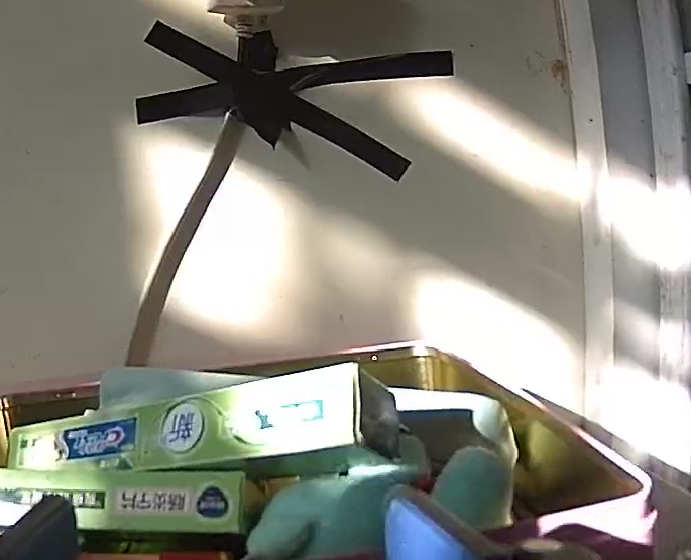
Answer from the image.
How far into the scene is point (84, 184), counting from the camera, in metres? 0.506 m.
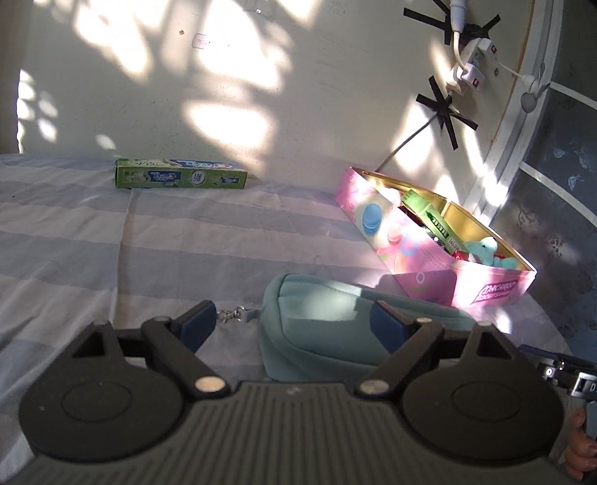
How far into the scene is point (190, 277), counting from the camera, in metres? 0.232 m.
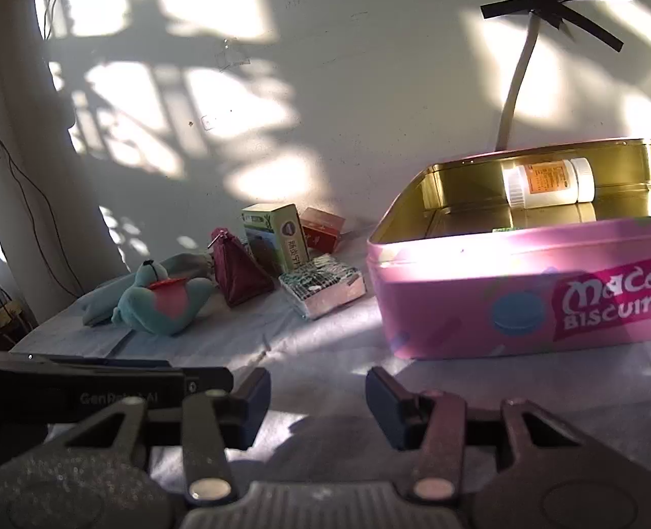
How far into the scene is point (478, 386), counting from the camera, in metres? 0.176 m.
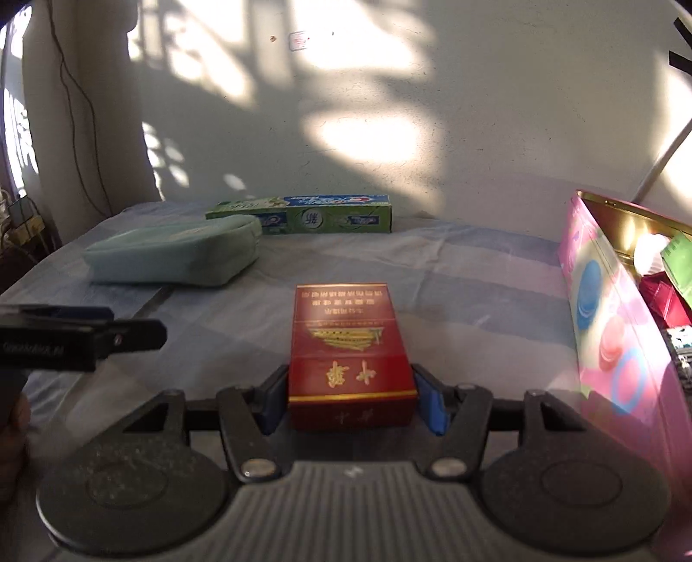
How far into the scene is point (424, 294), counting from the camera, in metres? 0.222 m.
